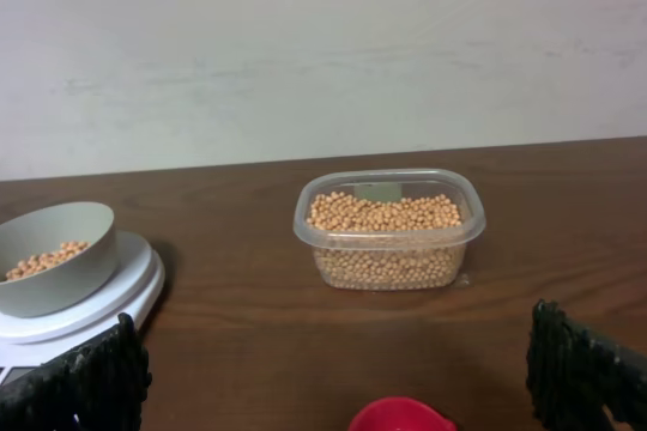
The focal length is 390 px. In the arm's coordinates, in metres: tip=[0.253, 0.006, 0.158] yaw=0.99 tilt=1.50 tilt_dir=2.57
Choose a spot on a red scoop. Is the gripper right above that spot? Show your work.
Red scoop: at (395, 413)
Spot straight below the gripper: below the picture
Gap right in the picture ≈ 0.025 m
Gap up in the picture ≈ 0.071 m
Picture right, in the arm's axes = (cos(yaw), sin(yaw)) = (cos(0.99), sin(0.99)) = (0.549, 0.836)
Picture up, in the arm's axes = (-sin(yaw), cos(yaw)) = (-0.836, 0.549)
Move = gap right × picture right + gap up × picture up = 0.025 × (0.549, 0.836) + 0.071 × (-0.836, 0.549) = (-0.046, 0.060) m
Target = tip + move = (0.253, 0.006) + (-0.046, 0.060) = (0.207, 0.066) m
Length of the move = √((-0.046)² + 0.060²) = 0.076 m
Lined up (within 0.02 m)? 0.076 ≥ 0.02, so no
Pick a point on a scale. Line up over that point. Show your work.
Scale: at (1, 345)
Spot straight below the gripper: below the picture
Gap right in the picture ≈ -0.276 m
Gap up in the picture ≈ 0.149 m
Picture right, in the arm's axes = (cos(yaw), sin(yaw)) = (cos(0.99), sin(0.99)) = (0.549, 0.836)
Picture up, in the arm's axes = (-sin(yaw), cos(yaw)) = (-0.836, 0.549)
Move = gap right × picture right + gap up × picture up = -0.276 × (0.549, 0.836) + 0.149 × (-0.836, 0.549) = (-0.276, -0.149) m
Target = tip + move = (0.253, 0.006) + (-0.276, -0.149) = (-0.023, -0.143) m
Length of the move = √((-0.276)² + (-0.149)²) = 0.314 m
Lined up before the move (within 0.02 m)? 0.314 ≥ 0.02, so no
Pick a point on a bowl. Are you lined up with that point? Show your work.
Bowl: at (28, 297)
Spot straight below the gripper: below the picture
Gap right in the picture ≈ -0.232 m
Gap up in the picture ≈ 0.150 m
Picture right, in the arm's axes = (cos(yaw), sin(yaw)) = (cos(0.99), sin(0.99)) = (0.549, 0.836)
Picture up, in the arm's axes = (-sin(yaw), cos(yaw)) = (-0.836, 0.549)
Move = gap right × picture right + gap up × picture up = -0.232 × (0.549, 0.836) + 0.150 × (-0.836, 0.549) = (-0.253, -0.112) m
Target = tip + move = (0.253, 0.006) + (-0.253, -0.112) = (0.000, -0.106) m
Length of the move = √((-0.253)² + (-0.112)²) = 0.277 m
Lined up (within 0.02 m)? 0.277 ≥ 0.02, so no
